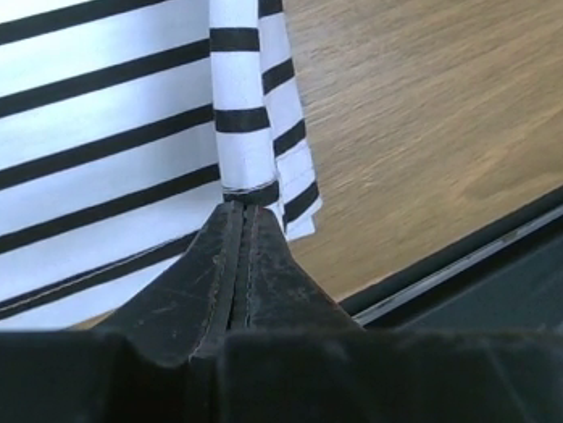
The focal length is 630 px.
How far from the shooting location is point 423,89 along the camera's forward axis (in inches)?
8.50

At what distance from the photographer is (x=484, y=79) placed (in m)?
0.224

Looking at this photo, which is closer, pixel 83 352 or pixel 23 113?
pixel 83 352

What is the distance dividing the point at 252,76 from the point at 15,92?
0.209 ft

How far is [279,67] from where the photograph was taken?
7.48 inches

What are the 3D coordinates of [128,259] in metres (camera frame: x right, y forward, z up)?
(-0.045, 0.188, -0.014)

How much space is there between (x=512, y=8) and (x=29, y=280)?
183mm

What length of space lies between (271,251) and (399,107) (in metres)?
0.119

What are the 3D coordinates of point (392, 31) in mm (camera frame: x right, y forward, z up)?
(37, 204, 59)

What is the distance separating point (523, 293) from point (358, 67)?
125 mm

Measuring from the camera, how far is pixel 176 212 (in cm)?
18.9

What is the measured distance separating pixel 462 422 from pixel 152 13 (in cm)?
15.8

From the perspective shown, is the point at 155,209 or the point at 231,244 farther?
the point at 155,209

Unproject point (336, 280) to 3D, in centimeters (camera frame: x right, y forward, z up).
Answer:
(1.9, 22.7, -2.4)

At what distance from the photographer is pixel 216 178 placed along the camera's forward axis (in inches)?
7.51

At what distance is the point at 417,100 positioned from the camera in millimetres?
216

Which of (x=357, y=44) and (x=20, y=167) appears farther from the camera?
(x=357, y=44)

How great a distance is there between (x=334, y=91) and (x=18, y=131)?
0.097 m

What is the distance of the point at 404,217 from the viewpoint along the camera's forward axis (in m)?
0.230

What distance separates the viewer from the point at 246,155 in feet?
0.509

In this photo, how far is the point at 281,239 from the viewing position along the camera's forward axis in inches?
4.70

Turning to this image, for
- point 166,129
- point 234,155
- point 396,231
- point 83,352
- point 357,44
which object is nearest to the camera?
point 83,352

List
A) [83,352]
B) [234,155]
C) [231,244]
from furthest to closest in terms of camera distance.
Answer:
[234,155] → [231,244] → [83,352]
